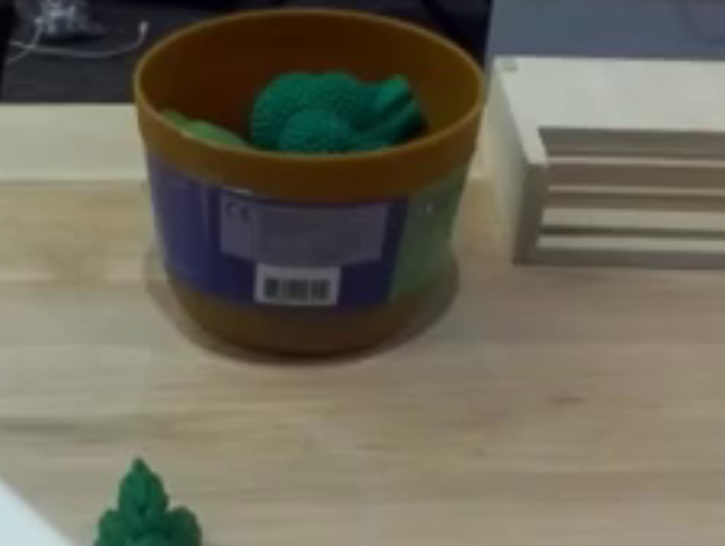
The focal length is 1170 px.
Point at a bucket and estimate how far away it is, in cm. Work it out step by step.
Location: (303, 239)
Edge pixels: (152, 183), (463, 183)
Span in the image = 463 − 152 = 311 px
Real span ≈ 11.8 cm
Distance = focal length × real span / span in the image = 1170 × 11.8 / 311 = 44.4 cm
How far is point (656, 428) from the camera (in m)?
0.441
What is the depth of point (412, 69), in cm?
50.6
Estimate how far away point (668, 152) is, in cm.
53.0
